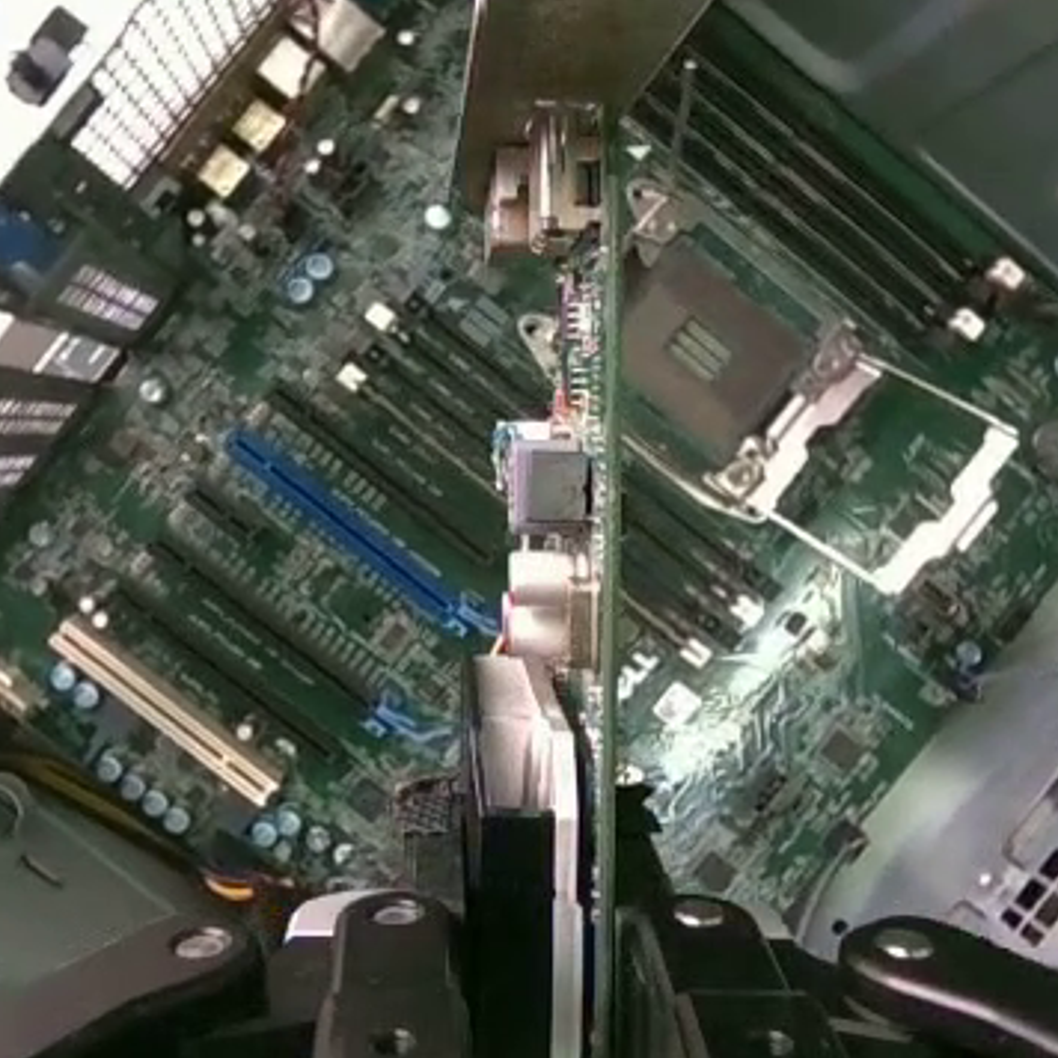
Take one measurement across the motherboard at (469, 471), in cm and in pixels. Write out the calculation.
Real span ≈ 31.8 cm
Opposite edges: (189, 846), (778, 61)
Apparent span = √((778 − 189)² + (846 − 61)²) = 981 px
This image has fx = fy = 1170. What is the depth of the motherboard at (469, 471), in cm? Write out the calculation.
Distance from the camera = focal length × real span ÷ apparent span = 1170 × 31.8 ÷ 981 = 37.9 cm
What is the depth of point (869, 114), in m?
0.375
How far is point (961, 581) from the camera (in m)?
0.386
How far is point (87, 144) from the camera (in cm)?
29.1
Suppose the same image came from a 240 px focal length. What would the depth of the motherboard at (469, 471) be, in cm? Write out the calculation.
Distance from the camera = focal length × real span ÷ apparent span = 240 × 31.8 ÷ 981 = 7.8 cm
